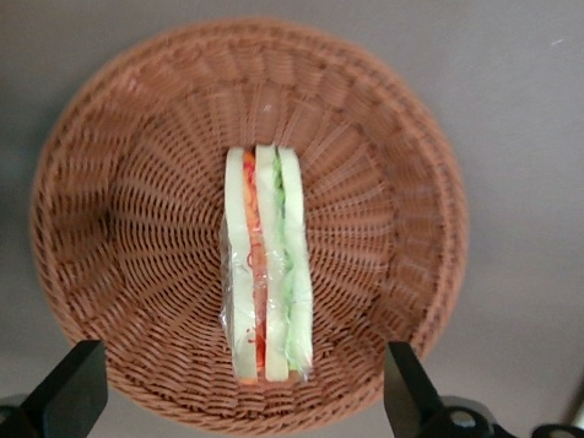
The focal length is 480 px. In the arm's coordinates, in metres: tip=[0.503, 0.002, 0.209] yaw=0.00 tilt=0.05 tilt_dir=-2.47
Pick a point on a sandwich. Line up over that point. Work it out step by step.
Sandwich: pixel (268, 265)
Going straight down, the gripper lands at: (270, 243)
Gap right in the picture ≈ -0.002 m
Gap up in the picture ≈ -0.011 m
Picture right, in the arm's axes = (cos(yaw), sin(yaw)) = (cos(0.00), sin(0.00)) = (1.000, 0.000)
Picture up, in the arm's axes = (-sin(yaw), cos(yaw)) = (0.000, 1.000)
Move = gap right × picture right + gap up × picture up = -0.002 × (1.000, 0.000) + (-0.011) × (0.000, 1.000) = (-0.002, -0.011) m
New position = tip + move = (0.503, 0.002) + (-0.002, -0.011) = (0.501, -0.009) m
Distance to move = √((-0.002)² + (-0.011)²) = 0.011 m
Already lined up (within 0.02 m)? 0.011 < 0.02, so yes
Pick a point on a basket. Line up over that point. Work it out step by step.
Basket: pixel (123, 216)
Going straight down, the gripper lands at: (270, 243)
Gap right in the picture ≈ -0.118 m
Gap up in the picture ≈ -0.001 m
Picture right, in the arm's axes = (cos(yaw), sin(yaw)) = (cos(0.00), sin(0.00)) = (1.000, 0.000)
Picture up, in the arm's axes = (-sin(yaw), cos(yaw)) = (0.000, 1.000)
Move = gap right × picture right + gap up × picture up = -0.118 × (1.000, 0.000) + (-0.001) × (0.000, 1.000) = (-0.118, -0.001) m
New position = tip + move = (0.503, 0.002) + (-0.118, -0.001) = (0.385, 0.001) m
Distance to move = √((-0.118)² + (-0.001)²) = 0.118 m
Already lined up (within 0.02 m)? 0.118 ≥ 0.02, so no
